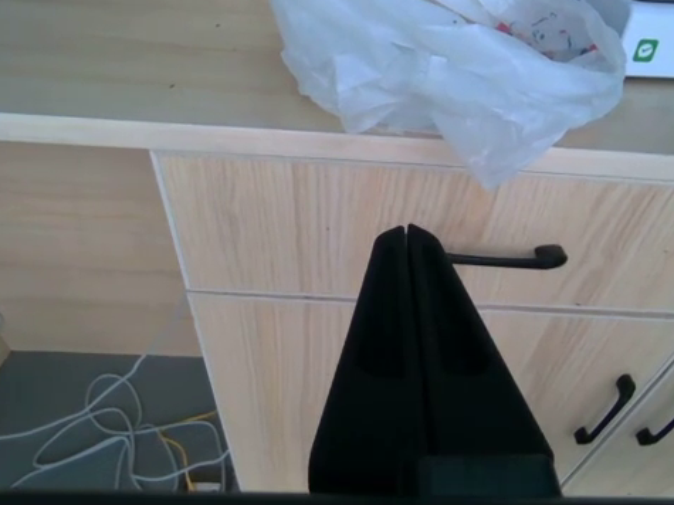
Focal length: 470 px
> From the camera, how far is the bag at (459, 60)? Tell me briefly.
It's about 20 cm away.
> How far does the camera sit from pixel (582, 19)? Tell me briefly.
It's roughly 29 cm from the lens.
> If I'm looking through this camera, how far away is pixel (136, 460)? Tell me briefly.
104 cm, roughly.
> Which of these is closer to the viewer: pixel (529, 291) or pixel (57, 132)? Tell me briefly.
Pixel (57, 132) is the nearer one.
